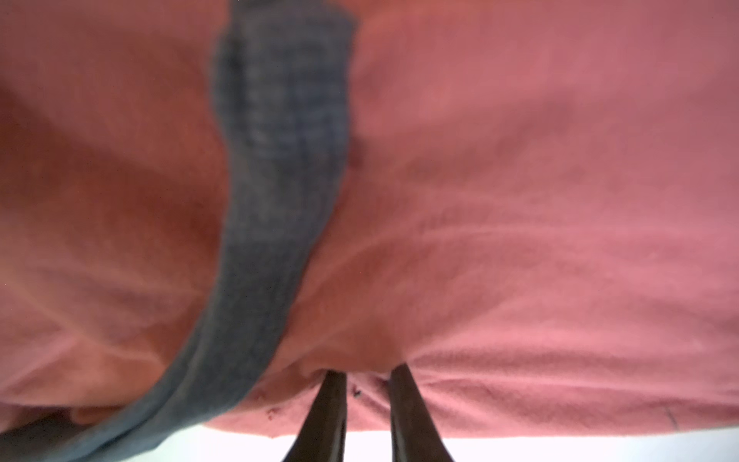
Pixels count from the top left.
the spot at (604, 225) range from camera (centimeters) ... 6.1
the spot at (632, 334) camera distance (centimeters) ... 7.9
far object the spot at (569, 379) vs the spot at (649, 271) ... spot at (569, 379)
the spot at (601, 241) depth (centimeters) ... 6.4
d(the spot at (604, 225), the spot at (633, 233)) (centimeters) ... 0.8
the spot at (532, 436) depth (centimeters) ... 11.0
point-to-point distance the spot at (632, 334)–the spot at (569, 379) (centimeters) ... 2.6
